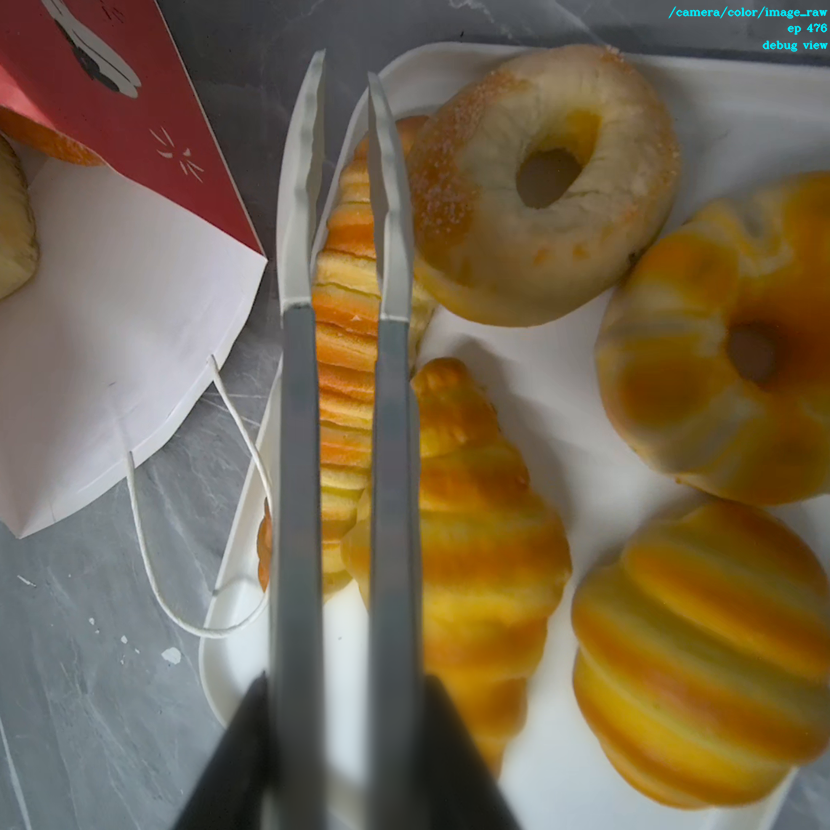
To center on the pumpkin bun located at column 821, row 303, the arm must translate right.
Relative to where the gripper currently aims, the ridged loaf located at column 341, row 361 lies 0.2 cm to the right and 1.9 cm up.
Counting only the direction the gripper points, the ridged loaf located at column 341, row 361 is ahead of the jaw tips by 12.6 cm.
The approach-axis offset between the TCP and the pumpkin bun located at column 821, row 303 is 7.0 cm.
